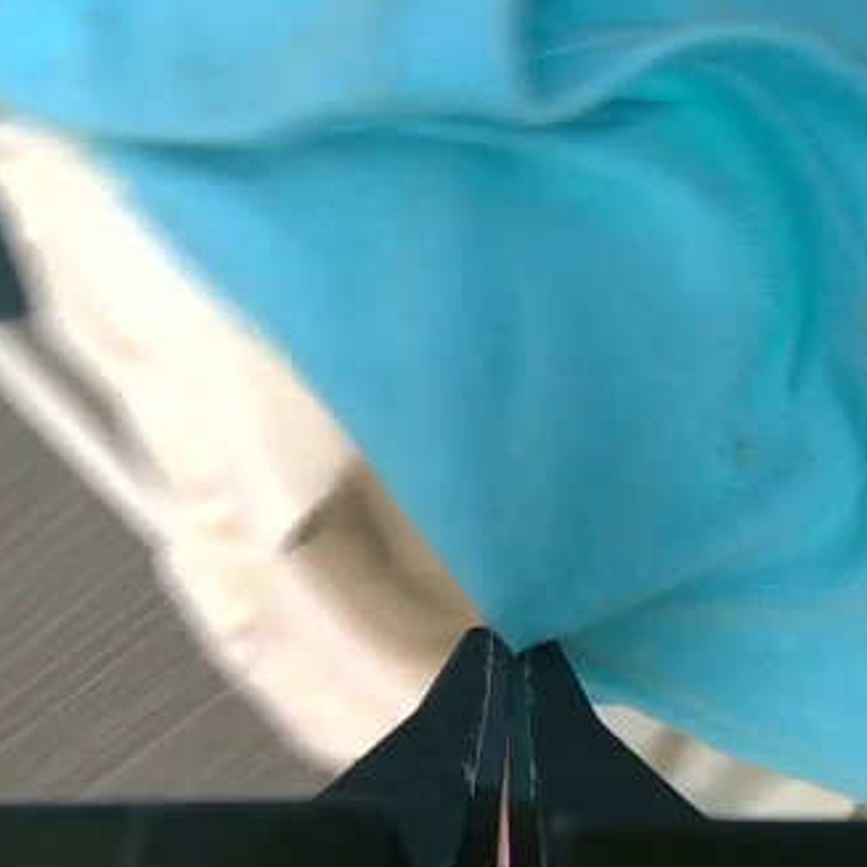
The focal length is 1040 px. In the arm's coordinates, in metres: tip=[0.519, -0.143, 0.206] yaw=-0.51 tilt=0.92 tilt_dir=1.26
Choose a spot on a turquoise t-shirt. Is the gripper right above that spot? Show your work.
Turquoise t-shirt: pixel (791, 367)
Spot straight below the gripper: (668, 594)
Offset right in the picture ≈ 0.039 m
Offset up in the picture ≈ 0.041 m
Picture right, in the arm's axes = (cos(yaw), sin(yaw)) = (cos(-0.51), sin(-0.51)) = (0.873, -0.488)
Picture up, in the arm's axes = (-sin(yaw), cos(yaw)) = (0.488, 0.873)
Move = offset right * picture right + offset up * picture up = 0.039 * (0.873, -0.488) + 0.041 * (0.488, 0.873) = (0.054, 0.017) m
Goal = tip + move = (0.519, -0.143) + (0.054, 0.017) = (0.573, -0.126) m
Length of the move = sqrt(0.054^2 + 0.017^2) = 0.057 m
Lined up (within 0.02 m)? 0.057 >= 0.02, so no
